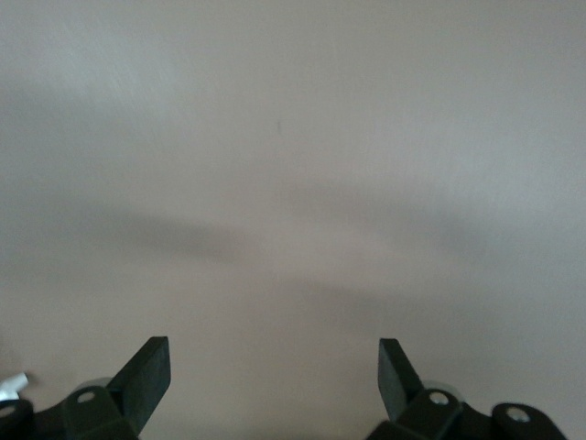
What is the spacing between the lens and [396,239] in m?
0.293

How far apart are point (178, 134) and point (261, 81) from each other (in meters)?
0.074

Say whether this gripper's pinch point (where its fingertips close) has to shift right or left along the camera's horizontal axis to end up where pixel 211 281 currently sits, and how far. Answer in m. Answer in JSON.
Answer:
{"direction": "left", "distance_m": 0.059}

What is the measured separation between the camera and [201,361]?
311mm

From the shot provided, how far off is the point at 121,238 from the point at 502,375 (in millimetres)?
361

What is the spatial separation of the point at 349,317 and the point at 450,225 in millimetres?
115

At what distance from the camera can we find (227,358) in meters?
0.312

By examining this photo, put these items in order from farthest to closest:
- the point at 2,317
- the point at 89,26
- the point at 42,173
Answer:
the point at 2,317
the point at 42,173
the point at 89,26

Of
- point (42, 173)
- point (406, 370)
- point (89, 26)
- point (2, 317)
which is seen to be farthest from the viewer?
point (2, 317)

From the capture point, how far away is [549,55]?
26.5 cm

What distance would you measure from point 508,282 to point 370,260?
0.126 meters

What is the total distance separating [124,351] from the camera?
305mm

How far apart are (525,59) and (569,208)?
0.128 metres

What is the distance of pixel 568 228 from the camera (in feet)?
0.975

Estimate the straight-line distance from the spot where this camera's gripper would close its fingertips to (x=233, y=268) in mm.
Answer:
137

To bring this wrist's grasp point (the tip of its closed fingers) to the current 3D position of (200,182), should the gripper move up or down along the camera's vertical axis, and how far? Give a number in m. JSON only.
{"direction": "up", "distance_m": 0.094}

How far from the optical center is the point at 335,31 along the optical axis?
0.255 m

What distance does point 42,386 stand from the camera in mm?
309

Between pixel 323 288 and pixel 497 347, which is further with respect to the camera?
pixel 497 347

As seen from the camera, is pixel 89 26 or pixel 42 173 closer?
pixel 89 26

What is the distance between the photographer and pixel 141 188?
27.4cm

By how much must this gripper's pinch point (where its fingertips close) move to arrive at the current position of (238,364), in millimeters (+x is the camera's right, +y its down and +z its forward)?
(-40, 62, 149)

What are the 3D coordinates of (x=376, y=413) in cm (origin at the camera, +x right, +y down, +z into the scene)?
(7.6, 17.9, 33.3)

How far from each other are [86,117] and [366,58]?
0.693ft

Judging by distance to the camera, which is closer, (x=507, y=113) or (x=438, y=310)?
(x=507, y=113)

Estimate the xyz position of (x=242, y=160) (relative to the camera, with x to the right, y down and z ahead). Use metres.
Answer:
(-0.041, -0.048, 0.273)

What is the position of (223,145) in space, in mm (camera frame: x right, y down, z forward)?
(-55, -60, 269)
